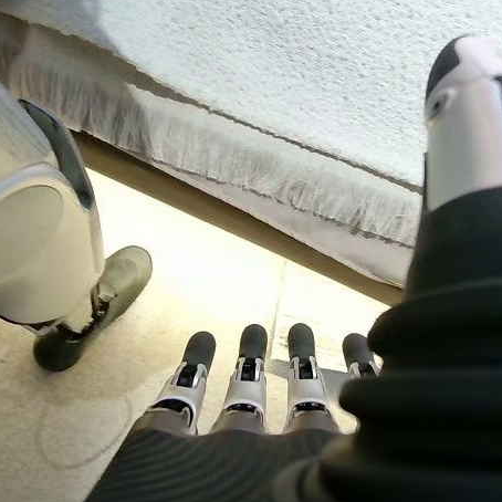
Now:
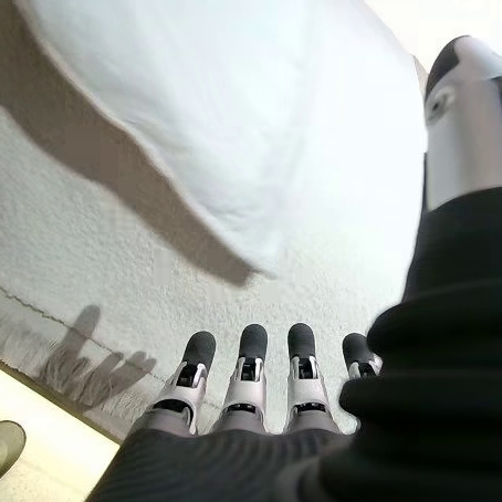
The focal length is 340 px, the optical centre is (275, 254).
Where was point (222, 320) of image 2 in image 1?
[307, 18]
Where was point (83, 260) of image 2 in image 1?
out of view
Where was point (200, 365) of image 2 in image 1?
on the gripper
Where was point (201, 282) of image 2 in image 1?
out of view
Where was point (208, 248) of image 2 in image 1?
out of view
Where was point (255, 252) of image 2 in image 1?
out of view
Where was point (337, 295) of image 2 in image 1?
out of view
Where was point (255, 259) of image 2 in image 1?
out of view
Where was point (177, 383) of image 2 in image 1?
on the gripper
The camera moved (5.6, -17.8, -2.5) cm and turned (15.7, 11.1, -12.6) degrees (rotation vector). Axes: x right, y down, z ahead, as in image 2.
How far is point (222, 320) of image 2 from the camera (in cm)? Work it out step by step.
Match in image 1: (307, 18)
Lens distortion: small
Without the rotation = (307, 18) rotated by (-15.7, -11.1, 12.6) degrees = (276, 142)
Parallax in y = 142 - 320 = -178 px
Pixels from centre = 142 - 254 = -112 px
Depth = (focal length × move down - pixels from centre × move ahead) / parallax = (340 × (-17.8) - (-112) × (-2.5)) / (-178) = (-6052 - 280) / (-178) = -6332 / (-178) = 35.6 cm
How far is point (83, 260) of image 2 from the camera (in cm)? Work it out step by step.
Match in image 1: out of view, so can't triangulate
Estimated depth ≈ 31.6 cm
